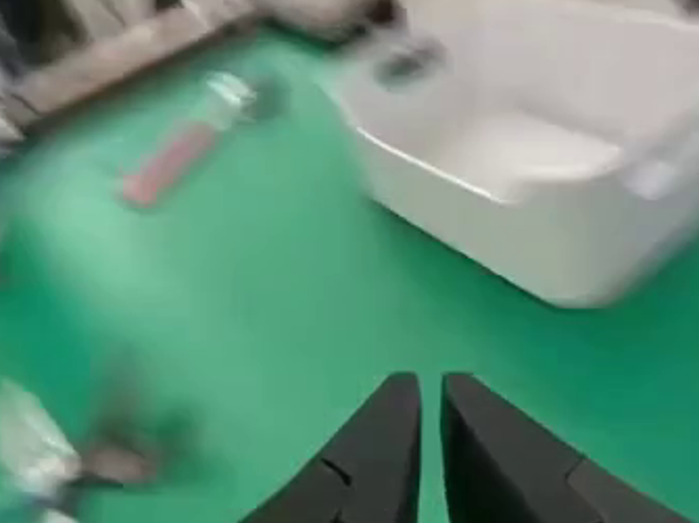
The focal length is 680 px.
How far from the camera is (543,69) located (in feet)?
1.381

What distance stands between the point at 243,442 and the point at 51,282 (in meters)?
0.225

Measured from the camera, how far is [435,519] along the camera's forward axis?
0.253m

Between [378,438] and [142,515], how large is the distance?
246 millimetres

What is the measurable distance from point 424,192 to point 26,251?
314mm

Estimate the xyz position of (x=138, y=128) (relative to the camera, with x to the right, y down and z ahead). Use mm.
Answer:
(-190, -120, 625)

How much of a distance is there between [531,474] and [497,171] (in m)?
0.362

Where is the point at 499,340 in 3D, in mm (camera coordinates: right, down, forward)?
(71, 37, 316)

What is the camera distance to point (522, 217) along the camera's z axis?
0.958 feet

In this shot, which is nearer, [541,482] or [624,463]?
[541,482]

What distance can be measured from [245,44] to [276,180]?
0.292 metres

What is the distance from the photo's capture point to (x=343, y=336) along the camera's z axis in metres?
0.346

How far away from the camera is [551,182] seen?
0.873ft

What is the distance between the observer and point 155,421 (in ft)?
1.090

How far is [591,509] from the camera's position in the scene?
6.2 cm

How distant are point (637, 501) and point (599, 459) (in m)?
0.209

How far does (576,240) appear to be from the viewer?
0.285m

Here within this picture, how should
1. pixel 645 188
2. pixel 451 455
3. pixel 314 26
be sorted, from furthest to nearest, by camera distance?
pixel 314 26
pixel 645 188
pixel 451 455

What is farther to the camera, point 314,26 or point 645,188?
point 314,26

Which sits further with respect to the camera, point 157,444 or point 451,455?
point 157,444

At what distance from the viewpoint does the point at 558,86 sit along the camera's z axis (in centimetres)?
41.8

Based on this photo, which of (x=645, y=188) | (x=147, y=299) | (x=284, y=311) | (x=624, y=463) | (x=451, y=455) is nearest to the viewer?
(x=451, y=455)

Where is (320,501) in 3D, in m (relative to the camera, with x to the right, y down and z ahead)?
(-0.003, 0.023, 0.064)
